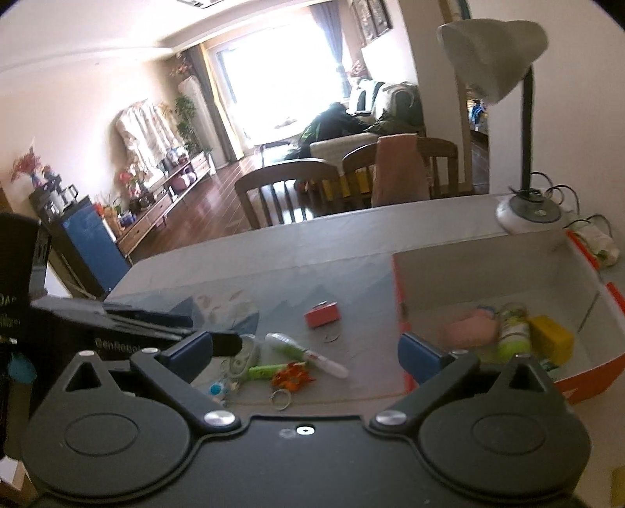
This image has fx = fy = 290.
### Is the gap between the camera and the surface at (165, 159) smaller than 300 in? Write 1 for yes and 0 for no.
1

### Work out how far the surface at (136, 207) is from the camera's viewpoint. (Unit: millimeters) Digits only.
2821

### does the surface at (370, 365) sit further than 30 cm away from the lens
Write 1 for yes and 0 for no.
1

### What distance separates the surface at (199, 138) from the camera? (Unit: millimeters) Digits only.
4133

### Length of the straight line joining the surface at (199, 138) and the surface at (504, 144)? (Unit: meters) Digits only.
4.402

